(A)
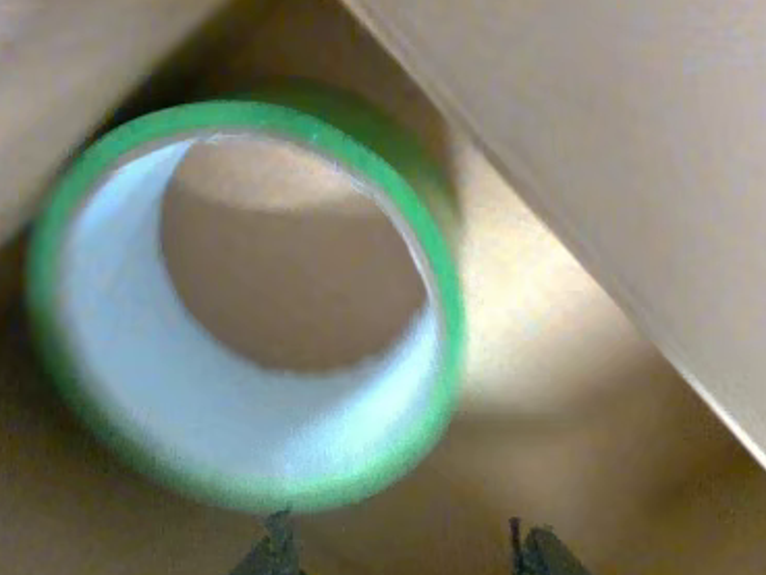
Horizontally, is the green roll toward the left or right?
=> Left.
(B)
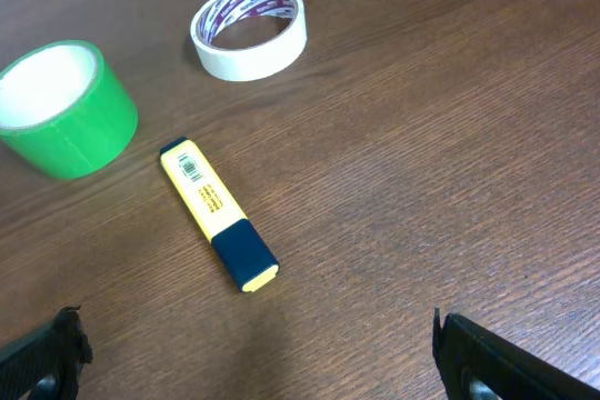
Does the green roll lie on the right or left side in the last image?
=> Left.
